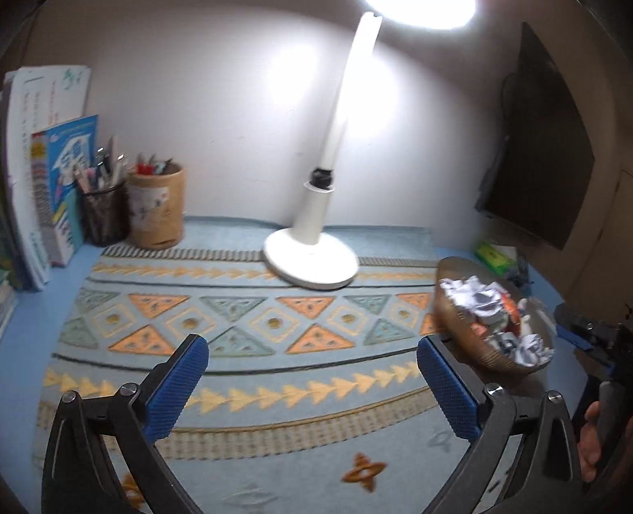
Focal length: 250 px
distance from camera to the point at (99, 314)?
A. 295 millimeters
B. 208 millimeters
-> B.
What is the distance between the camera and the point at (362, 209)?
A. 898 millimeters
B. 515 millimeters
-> B.
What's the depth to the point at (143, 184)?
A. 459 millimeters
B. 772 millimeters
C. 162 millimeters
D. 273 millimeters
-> D.
